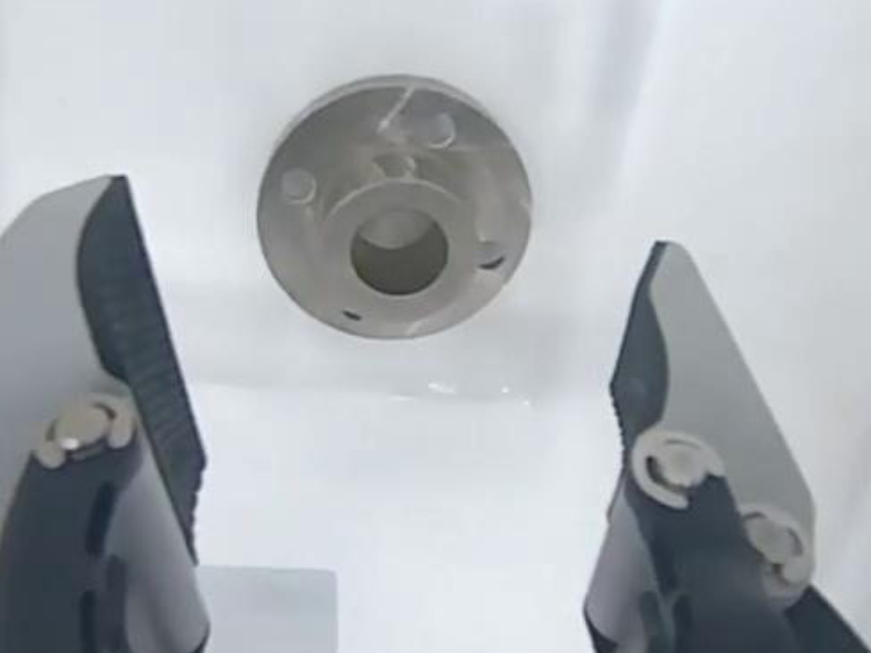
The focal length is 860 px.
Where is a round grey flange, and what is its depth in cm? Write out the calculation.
Pixel: (393, 213)
Edges: (298, 304), (488, 114)
Apparent size = sqrt((488 - 298)^2 + (304 - 114)^2) = 269 px
Actual size: about 5.0 cm
Distance from the camera = focal length * actual size / apparent size = 860 * 5.0 / 269 = 16.0 cm
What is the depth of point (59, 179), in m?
0.17
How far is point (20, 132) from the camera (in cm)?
16.5
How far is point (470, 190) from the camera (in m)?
0.16
